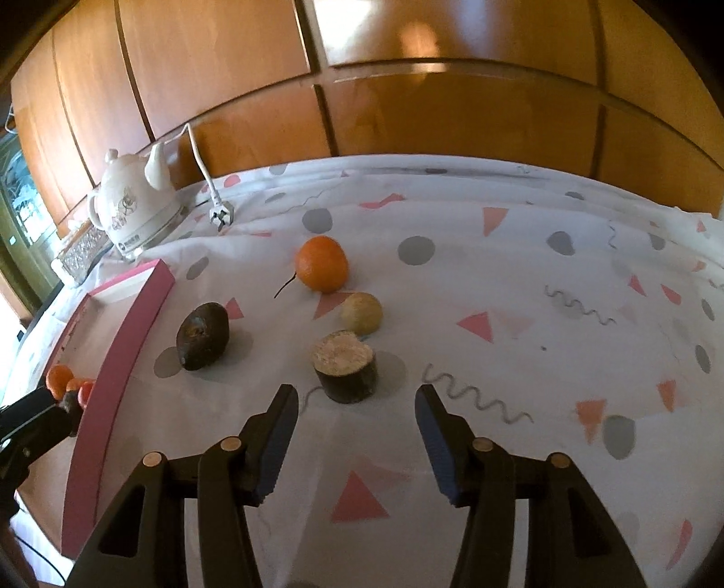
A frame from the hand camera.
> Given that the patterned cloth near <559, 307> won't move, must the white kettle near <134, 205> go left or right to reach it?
right
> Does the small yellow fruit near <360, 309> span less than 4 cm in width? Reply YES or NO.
YES
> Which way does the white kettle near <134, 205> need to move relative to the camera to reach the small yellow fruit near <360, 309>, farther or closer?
closer
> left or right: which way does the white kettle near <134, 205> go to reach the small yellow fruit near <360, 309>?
right
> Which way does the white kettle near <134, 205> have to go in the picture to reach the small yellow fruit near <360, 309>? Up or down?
down
